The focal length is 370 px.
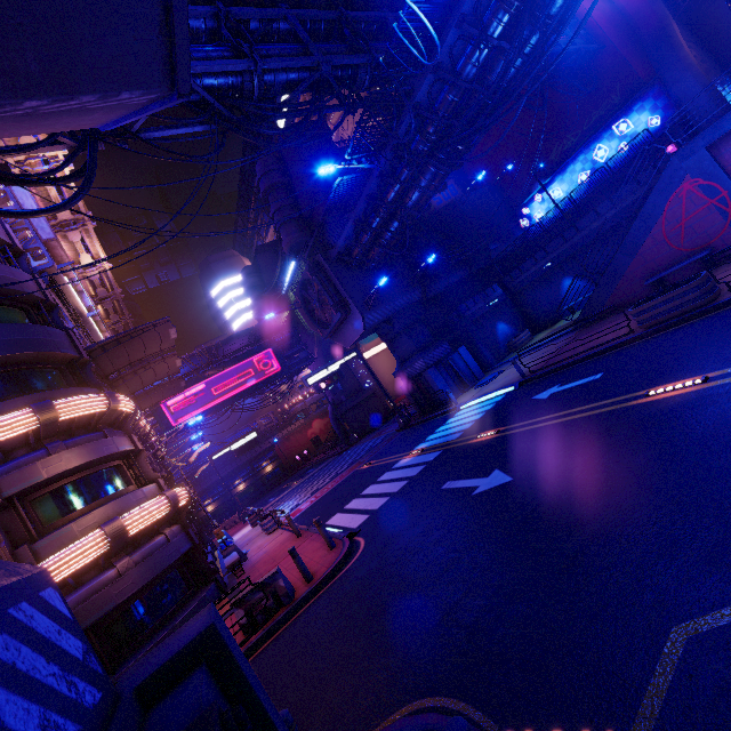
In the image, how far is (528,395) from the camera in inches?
591

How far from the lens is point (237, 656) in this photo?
270 cm

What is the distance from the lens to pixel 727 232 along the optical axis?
14.4 metres

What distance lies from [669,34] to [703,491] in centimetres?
3096

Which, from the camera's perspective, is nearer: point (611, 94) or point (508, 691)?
point (508, 691)

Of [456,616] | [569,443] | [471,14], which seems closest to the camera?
[456,616]

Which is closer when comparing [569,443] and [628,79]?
[569,443]

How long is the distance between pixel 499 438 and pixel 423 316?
17344mm

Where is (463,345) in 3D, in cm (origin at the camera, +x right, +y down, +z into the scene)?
(702, -144, 2628)

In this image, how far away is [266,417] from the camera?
6297 centimetres

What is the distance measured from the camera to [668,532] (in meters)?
4.72

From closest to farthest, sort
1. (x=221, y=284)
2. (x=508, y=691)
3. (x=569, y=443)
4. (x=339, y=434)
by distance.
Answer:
1. (x=508, y=691)
2. (x=569, y=443)
3. (x=339, y=434)
4. (x=221, y=284)

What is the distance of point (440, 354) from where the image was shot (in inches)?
1019

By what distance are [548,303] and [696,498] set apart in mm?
25851

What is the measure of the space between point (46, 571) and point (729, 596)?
5.88 metres

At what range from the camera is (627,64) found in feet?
78.9

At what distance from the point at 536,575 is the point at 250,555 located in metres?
17.1

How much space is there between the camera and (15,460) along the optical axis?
11969 millimetres

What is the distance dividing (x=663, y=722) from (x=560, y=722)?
89 centimetres

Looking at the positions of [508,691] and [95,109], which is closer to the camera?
[508,691]

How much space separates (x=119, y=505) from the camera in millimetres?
13062

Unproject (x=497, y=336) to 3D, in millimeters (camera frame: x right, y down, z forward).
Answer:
(10163, -2244, 28156)

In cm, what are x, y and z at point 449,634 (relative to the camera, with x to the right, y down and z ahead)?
(125, 401, 545)
